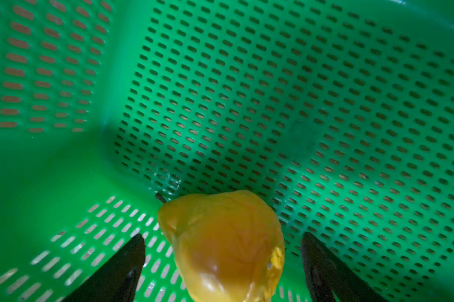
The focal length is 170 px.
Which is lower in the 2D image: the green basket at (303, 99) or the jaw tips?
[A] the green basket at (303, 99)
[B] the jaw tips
B
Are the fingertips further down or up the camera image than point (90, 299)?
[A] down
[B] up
B
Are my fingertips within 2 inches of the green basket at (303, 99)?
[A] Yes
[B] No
B
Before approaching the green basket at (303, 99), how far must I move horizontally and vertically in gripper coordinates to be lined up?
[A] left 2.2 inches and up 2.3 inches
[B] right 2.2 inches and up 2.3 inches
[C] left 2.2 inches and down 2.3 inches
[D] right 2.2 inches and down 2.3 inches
B
